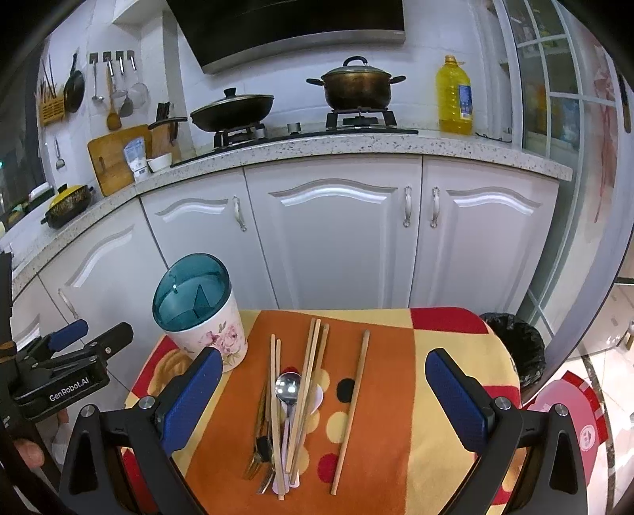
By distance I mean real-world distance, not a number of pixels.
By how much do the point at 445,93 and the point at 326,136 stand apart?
0.638m

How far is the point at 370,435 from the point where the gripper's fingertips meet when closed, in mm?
185

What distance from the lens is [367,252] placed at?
0.654 metres

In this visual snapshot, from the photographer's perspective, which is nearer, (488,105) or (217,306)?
(217,306)

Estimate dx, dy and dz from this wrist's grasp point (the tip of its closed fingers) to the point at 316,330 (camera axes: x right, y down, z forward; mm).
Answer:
(-6, 35, 224)

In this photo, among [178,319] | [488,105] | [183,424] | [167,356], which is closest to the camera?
[183,424]

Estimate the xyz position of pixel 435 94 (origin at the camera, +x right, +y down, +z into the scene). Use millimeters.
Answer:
(496, -797, 726)

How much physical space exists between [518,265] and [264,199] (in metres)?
0.780

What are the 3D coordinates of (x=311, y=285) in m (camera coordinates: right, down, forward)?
(-0.024, 0.012, 0.763)

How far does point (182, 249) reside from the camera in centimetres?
76.5

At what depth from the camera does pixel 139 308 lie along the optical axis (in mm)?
696

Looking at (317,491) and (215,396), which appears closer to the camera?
(317,491)

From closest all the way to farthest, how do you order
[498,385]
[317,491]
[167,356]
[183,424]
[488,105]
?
[183,424], [317,491], [498,385], [167,356], [488,105]

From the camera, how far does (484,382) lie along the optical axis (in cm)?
25.5

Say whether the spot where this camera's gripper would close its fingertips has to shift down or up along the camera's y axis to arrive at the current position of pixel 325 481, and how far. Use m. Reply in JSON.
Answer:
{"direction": "down", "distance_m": 0.177}

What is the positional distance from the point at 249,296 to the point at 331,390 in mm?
619

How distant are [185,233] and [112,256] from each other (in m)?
0.271

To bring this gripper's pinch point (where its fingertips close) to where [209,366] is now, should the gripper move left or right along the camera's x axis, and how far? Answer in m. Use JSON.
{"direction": "left", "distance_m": 0.050}

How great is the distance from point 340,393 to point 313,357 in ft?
0.200

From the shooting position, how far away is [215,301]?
1.103 feet

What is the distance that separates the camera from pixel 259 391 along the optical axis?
0.300 meters

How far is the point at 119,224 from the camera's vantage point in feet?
1.916

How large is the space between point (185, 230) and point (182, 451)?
0.679m

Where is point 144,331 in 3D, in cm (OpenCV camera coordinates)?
(-64.0, 18.2, 71.2)

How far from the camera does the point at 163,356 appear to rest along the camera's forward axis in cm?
35.6

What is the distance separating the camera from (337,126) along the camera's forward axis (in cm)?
70.9

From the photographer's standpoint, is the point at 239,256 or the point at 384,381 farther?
the point at 239,256
